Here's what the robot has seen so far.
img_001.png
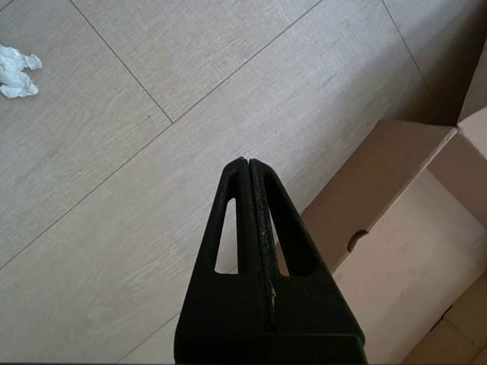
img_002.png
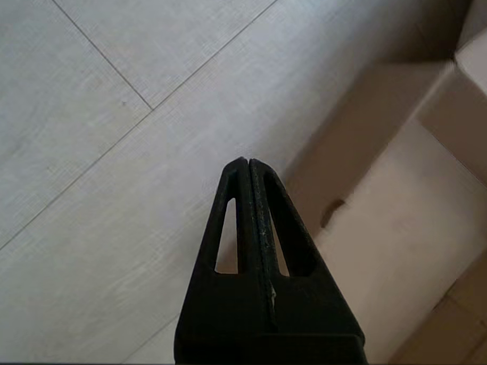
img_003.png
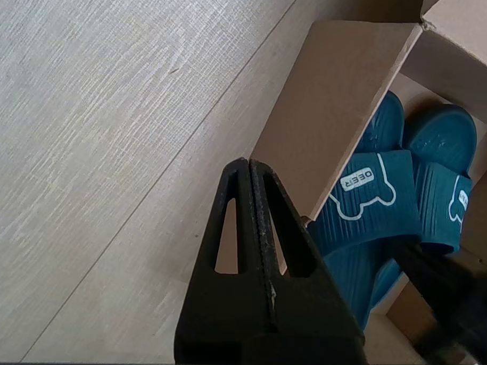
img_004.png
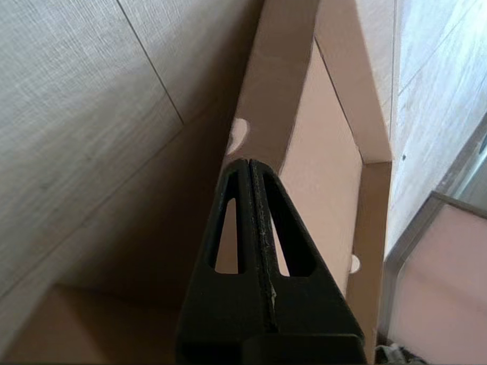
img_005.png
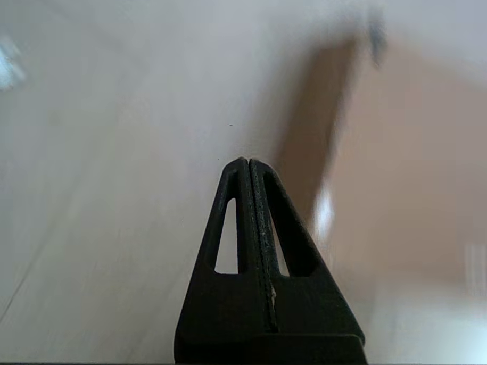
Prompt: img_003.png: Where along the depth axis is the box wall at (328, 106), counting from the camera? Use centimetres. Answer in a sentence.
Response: The box wall at (328, 106) lies at roughly 26.4 cm from the camera.

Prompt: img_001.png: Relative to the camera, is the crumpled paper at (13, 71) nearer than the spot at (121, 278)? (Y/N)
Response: Y

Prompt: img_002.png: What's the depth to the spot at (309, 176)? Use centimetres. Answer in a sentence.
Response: In camera coordinates, the spot at (309, 176) has a depth of 40.7 cm.

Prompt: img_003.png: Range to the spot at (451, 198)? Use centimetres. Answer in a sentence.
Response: The spot at (451, 198) has a depth from the camera of 34.4 cm.

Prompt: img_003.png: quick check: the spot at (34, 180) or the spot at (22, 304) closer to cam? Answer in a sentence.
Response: Of the two, the spot at (34, 180) and the spot at (22, 304), the one nearest the camera is the spot at (34, 180).

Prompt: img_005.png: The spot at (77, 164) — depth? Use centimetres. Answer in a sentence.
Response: The spot at (77, 164) appears at a camera distance of 49.4 cm.

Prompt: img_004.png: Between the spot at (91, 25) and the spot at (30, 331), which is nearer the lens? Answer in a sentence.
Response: Depth-wise, of the spot at (30, 331) and the spot at (91, 25), the nearer is the spot at (91, 25).

